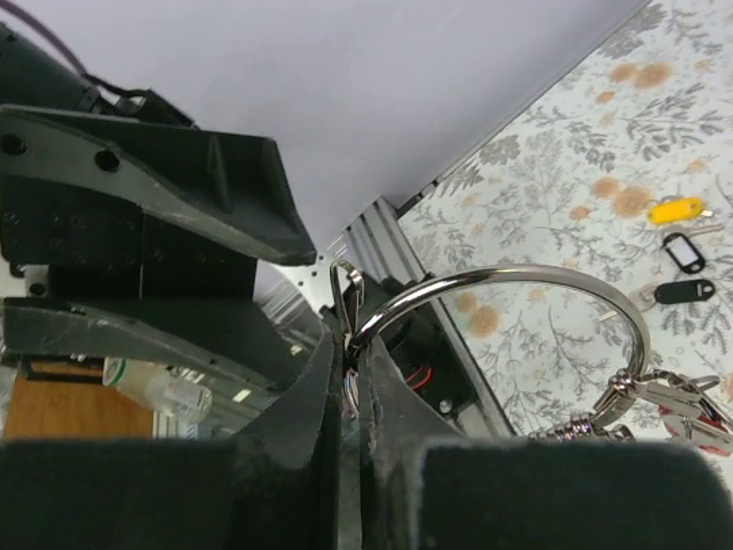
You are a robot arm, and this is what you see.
**Question:** what is distance between point x=581, y=97 and point x=627, y=254
I need it in cm.
**Answer:** 25.7 cm.

**Question:** Need the camera-distance difference: point x=581, y=97 minus point x=37, y=549. I need it in cm.
**Answer:** 65.6 cm.

**Question:** Give me the depth of point x=261, y=144. I need it in cm.
**Answer:** 21.7 cm.

